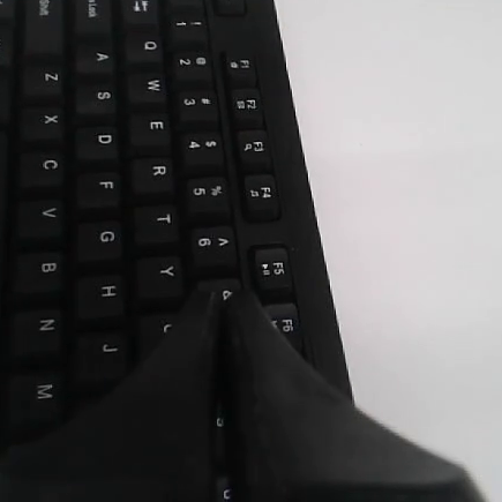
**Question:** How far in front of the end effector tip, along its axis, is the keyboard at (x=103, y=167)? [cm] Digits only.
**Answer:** 9.4

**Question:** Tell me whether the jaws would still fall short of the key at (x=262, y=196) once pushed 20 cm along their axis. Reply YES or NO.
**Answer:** NO.

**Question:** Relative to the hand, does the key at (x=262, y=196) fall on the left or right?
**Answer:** right

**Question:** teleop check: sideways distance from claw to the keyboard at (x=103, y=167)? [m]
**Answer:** 0.040 to the left

